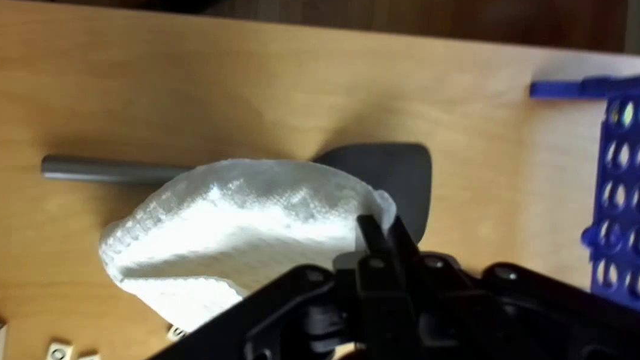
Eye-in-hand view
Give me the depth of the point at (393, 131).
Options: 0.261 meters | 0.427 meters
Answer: 0.427 meters
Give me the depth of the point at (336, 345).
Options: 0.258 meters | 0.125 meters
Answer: 0.125 meters
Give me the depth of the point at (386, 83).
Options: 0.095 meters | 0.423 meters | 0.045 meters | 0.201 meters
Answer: 0.423 meters
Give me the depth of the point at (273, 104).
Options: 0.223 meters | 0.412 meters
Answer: 0.412 meters
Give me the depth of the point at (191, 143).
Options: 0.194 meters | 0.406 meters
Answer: 0.406 meters
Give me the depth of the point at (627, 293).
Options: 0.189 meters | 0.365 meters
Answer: 0.365 meters
